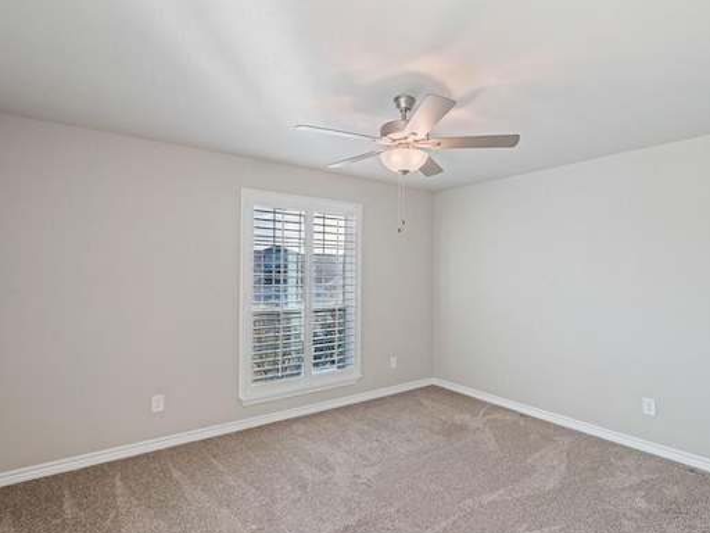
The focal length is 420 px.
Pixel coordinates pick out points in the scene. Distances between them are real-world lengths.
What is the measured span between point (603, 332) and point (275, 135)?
319 centimetres

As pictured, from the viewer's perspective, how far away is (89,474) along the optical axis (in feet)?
9.79

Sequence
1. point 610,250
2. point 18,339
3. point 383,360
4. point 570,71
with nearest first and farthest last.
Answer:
point 570,71 → point 18,339 → point 610,250 → point 383,360

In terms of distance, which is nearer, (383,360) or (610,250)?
(610,250)

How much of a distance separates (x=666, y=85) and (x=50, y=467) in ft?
14.8

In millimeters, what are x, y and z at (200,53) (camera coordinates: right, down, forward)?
(-720, -998, 2035)

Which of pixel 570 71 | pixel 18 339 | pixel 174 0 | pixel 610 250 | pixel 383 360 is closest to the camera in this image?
pixel 174 0

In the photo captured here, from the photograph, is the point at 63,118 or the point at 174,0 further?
the point at 63,118

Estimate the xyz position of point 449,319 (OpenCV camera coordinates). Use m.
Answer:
(1.15, 0.64, 5.01)

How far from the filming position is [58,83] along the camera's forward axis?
2.42m

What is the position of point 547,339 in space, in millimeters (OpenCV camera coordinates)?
(1871, 706, 4008)

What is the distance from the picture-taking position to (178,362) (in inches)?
138

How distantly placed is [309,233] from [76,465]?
2540 mm

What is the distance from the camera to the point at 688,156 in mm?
3056

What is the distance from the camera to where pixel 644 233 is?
3310 mm

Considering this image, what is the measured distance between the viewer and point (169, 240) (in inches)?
137

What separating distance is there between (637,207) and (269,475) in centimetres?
350

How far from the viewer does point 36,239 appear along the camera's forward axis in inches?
117

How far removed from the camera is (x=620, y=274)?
136 inches

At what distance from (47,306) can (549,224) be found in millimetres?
4166

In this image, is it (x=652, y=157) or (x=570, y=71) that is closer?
(x=570, y=71)

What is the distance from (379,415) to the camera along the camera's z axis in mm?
4100

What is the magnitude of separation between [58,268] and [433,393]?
12.2 feet
